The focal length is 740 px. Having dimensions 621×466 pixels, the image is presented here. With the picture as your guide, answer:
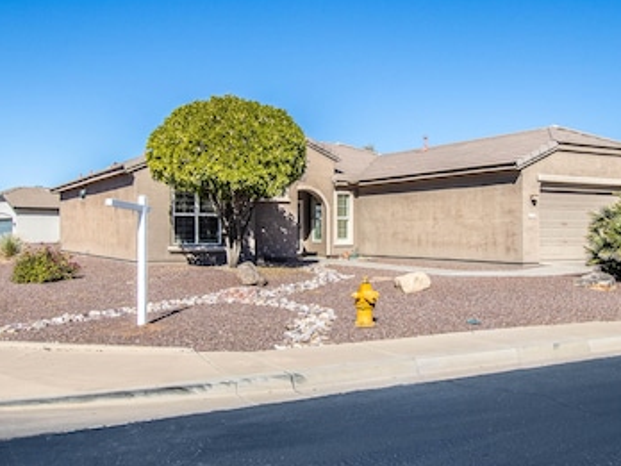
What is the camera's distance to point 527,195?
20509mm

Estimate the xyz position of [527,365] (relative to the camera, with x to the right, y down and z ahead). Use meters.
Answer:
(2.73, 1.66, 9.20)

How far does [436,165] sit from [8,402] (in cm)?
1885

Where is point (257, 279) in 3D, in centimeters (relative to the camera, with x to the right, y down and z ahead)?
(-120, 106, 1714)

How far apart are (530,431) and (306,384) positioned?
8.95 ft

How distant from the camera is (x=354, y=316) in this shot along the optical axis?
1232 cm

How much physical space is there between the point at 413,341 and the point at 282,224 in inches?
577

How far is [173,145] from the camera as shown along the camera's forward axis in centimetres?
1836

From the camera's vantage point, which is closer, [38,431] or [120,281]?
[38,431]

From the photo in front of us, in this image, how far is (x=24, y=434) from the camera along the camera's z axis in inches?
251

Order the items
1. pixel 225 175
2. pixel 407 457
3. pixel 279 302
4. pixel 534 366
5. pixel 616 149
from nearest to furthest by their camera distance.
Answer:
pixel 407 457, pixel 534 366, pixel 279 302, pixel 225 175, pixel 616 149

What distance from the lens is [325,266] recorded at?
22317 mm

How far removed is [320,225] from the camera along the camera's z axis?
89.5 feet

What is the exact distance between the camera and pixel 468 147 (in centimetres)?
2563

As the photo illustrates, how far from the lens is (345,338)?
1055cm

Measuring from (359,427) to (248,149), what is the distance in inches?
489

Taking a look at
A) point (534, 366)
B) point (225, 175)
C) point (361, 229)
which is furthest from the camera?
point (361, 229)

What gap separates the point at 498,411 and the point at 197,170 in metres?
12.3

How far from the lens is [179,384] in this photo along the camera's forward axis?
775 cm

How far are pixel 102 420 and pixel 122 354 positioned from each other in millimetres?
2777

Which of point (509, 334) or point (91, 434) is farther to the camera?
point (509, 334)

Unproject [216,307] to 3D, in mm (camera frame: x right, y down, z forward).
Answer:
(-1643, 1319, 13227)

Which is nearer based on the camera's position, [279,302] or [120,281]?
[279,302]
